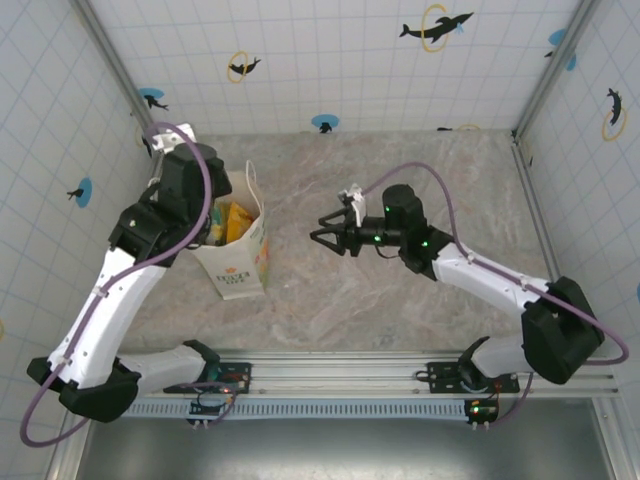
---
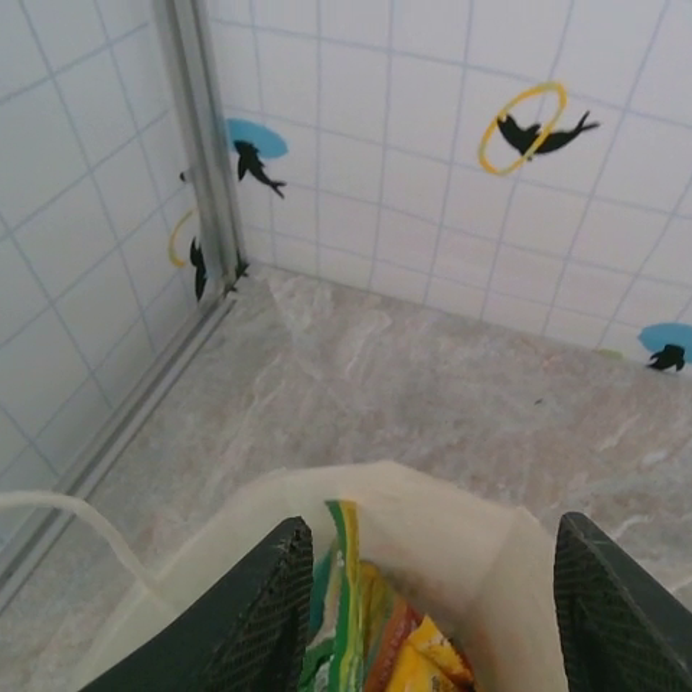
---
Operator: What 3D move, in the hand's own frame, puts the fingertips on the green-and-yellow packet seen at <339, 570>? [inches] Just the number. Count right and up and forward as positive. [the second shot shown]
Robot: [-1.7, -5.6, 4.6]
